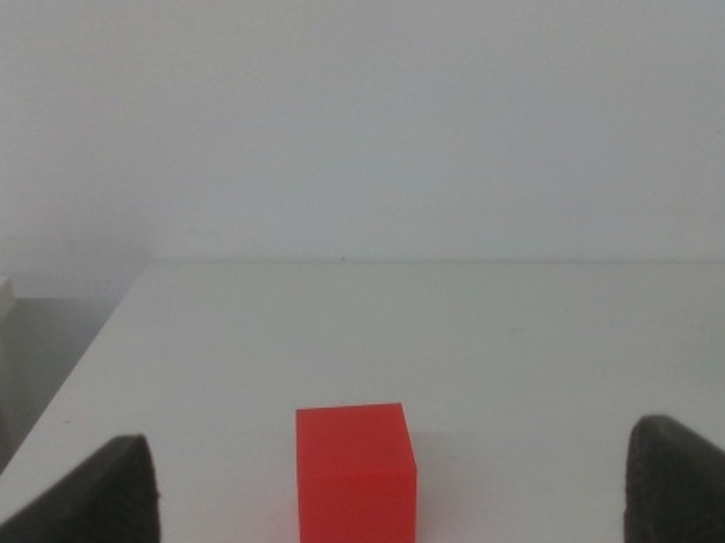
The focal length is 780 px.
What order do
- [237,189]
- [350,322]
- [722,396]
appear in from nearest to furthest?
1. [722,396]
2. [350,322]
3. [237,189]

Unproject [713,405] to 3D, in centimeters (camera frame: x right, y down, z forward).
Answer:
(20.9, 8.0, 45.9)

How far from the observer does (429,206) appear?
640 mm

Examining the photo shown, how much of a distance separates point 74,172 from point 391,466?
423 mm

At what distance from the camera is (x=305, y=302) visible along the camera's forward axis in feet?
1.978

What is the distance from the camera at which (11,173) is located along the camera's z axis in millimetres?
640

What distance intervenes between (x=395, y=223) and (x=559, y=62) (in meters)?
0.179

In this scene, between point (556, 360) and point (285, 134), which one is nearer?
point (556, 360)

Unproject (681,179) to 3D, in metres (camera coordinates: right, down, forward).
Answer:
(0.257, -0.075, 0.626)

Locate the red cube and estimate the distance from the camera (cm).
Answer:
[359,483], 33.5 cm

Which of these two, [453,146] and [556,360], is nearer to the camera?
[556,360]

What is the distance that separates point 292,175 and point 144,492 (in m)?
0.534

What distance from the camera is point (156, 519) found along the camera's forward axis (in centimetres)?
11.7

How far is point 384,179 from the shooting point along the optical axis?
632mm

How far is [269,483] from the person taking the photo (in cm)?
40.8

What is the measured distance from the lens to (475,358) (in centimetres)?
51.6

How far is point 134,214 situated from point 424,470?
36.0 centimetres

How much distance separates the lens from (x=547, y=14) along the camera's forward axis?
57.9 cm
